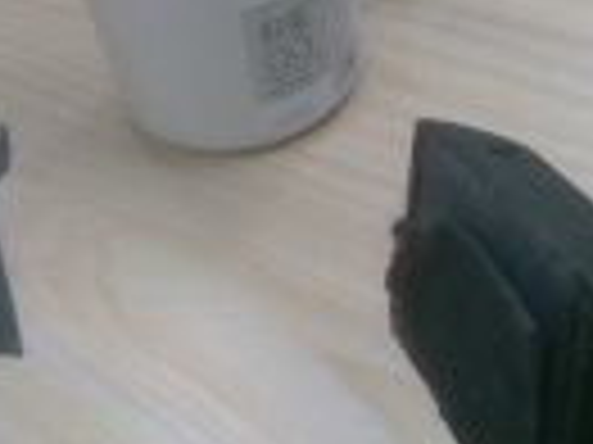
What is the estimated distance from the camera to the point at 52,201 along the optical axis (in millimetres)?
265

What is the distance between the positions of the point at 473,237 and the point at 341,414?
127 millimetres

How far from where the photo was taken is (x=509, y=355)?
3.32 inches

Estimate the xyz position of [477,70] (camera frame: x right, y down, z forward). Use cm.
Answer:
(4.8, -4.2, 28.0)

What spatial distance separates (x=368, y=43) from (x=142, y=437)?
13.9 centimetres

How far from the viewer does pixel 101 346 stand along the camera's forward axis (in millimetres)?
230

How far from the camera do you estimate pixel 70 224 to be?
259mm

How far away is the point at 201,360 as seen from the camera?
0.22 m

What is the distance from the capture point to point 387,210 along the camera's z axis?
9.81 inches

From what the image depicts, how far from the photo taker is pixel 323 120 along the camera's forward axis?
27.3 centimetres

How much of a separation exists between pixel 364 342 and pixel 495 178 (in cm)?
13.5

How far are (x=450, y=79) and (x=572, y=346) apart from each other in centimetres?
20.9

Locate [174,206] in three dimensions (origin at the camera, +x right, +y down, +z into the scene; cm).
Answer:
(-3.3, -0.4, 25.9)

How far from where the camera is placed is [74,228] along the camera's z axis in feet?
0.84

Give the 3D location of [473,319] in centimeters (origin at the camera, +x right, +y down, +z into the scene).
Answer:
(1.5, 0.8, 9.0)

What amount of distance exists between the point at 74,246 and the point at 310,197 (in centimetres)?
6.2

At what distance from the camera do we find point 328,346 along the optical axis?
0.733ft

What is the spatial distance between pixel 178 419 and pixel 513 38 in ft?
0.48
